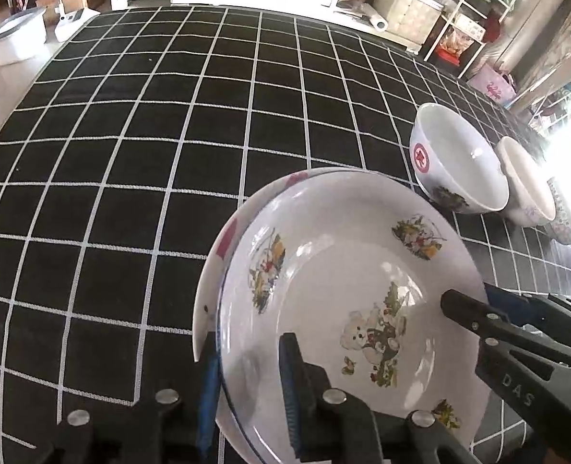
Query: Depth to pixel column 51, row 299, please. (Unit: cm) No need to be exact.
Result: approx. 14 cm
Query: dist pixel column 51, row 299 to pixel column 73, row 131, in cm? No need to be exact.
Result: approx. 15 cm
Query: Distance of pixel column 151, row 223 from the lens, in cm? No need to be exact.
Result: approx. 18 cm
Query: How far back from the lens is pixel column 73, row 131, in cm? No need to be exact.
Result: approx. 19 cm
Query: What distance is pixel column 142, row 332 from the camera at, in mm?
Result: approx. 148 mm
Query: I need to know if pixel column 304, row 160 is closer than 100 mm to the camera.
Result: no
